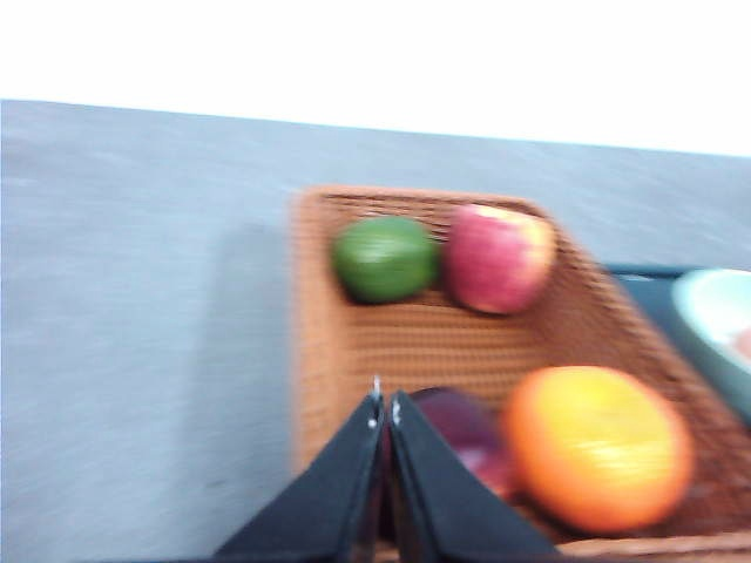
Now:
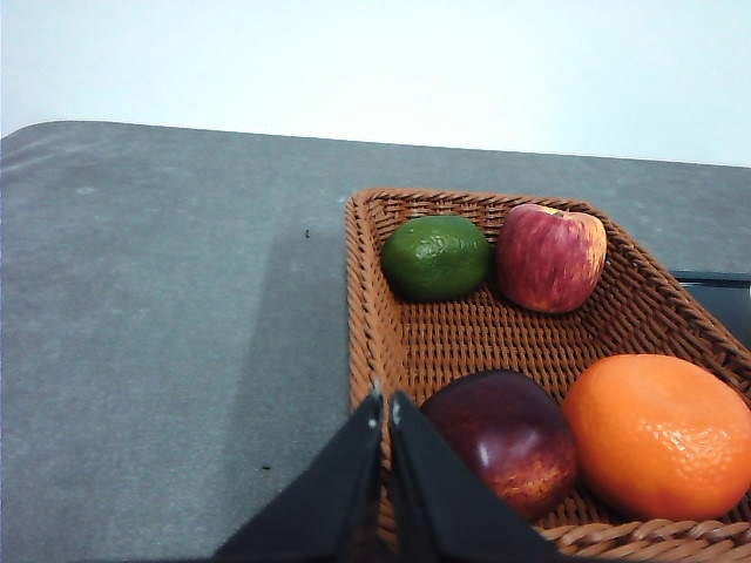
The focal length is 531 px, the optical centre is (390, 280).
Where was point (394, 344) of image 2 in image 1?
[345, 353]
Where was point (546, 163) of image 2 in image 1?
[497, 147]
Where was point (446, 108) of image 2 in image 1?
[399, 89]
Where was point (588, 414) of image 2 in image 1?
[527, 429]
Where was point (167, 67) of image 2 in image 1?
[102, 41]
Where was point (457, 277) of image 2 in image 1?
[407, 280]
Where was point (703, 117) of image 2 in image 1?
[648, 103]
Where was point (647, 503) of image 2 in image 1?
[579, 514]
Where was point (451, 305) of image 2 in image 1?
[399, 306]
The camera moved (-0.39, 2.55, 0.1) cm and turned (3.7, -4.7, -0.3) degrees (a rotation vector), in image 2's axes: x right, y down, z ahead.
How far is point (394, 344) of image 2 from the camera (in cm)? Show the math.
Match in image 1: (345, 353)
Lens distortion: small
With the camera's turn undone = (345, 353) rotated by (-3.7, 4.7, 0.3) degrees = (388, 388)
Parallax in y = 388 − 344 = 44 px
Pixels from centre = 388 − 280 = 108 px
Depth = (focal length × move down − pixels from centre × move ahead) ÷ parallax = (531 × 2.55 − 108 × 0.1) ÷ 44 = (1354.05 − 10.8) ÷ 44 = 1343.25 ÷ 44 = 30.5 cm
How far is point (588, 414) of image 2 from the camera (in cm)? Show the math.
Match in image 1: (527, 429)
Lens distortion: small
With the camera's turn undone = (527, 429) rotated by (-3.7, 4.7, 0.3) degrees = (577, 472)
Parallax in y = 472 − 414 = 58 px
Pixels from centre = 472 − 280 = 192 px
Depth = (focal length × move down − pixels from centre × move ahead) ÷ parallax = (531 × 2.55 − 192 × 0.1) ÷ 58 = (1354.05 − 19.2) ÷ 58 = 1334.85 ÷ 58 = 23.0 cm
